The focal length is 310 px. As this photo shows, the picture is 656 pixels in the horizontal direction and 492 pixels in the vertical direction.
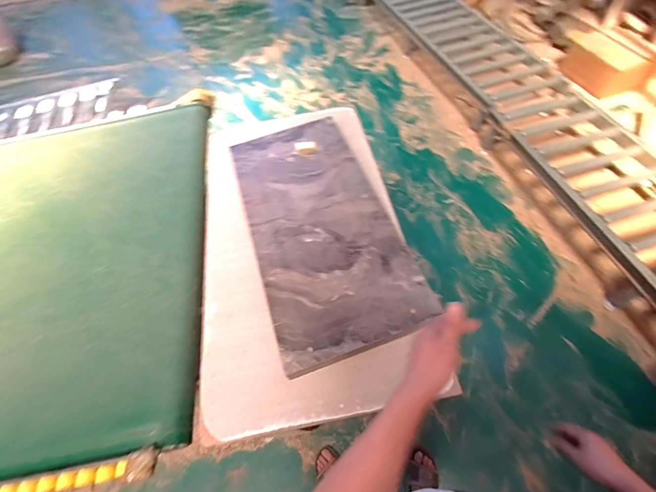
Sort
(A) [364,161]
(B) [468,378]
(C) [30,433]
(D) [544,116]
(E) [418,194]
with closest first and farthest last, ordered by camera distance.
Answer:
(C) [30,433], (A) [364,161], (B) [468,378], (E) [418,194], (D) [544,116]

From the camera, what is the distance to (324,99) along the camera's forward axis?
8.246 feet

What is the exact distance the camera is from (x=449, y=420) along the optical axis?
1.33 m

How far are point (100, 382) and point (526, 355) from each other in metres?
1.62

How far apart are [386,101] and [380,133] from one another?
449mm

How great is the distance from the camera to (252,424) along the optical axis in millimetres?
646

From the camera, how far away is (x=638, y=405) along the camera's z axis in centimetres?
129.0

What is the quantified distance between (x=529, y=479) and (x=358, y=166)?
4.527ft

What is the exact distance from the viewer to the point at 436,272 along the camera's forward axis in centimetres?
164.3

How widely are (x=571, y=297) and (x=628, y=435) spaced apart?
59.4cm

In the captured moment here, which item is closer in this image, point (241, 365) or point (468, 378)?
point (241, 365)

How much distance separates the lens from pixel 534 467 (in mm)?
1232

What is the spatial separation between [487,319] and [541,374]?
30.9 centimetres

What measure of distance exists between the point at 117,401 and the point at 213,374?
199 millimetres

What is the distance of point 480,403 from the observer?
1.34 metres

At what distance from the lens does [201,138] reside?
1.16 m

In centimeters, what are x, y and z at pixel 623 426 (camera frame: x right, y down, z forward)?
(120.3, 73.6, 126.0)

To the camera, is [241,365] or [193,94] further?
[193,94]

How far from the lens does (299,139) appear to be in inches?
40.86

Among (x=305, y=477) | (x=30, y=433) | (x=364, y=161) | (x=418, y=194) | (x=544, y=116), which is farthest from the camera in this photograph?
(x=544, y=116)

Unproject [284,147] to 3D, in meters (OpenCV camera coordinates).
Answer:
(-0.143, -0.325, 1.023)

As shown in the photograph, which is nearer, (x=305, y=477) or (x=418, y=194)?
(x=305, y=477)

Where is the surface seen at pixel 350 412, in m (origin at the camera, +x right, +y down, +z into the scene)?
(0.046, 0.349, 0.650)
